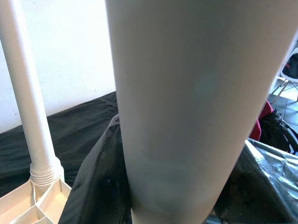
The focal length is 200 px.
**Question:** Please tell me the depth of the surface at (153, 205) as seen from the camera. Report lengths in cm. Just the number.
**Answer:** 6.2

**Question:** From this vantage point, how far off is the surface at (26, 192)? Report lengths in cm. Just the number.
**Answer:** 38.8

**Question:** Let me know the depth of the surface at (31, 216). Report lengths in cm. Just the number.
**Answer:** 31.8

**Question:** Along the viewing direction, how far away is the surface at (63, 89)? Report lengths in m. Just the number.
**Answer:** 0.731

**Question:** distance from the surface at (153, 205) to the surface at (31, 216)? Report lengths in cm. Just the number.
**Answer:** 35.2

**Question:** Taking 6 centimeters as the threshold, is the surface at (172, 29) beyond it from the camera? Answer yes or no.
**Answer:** no

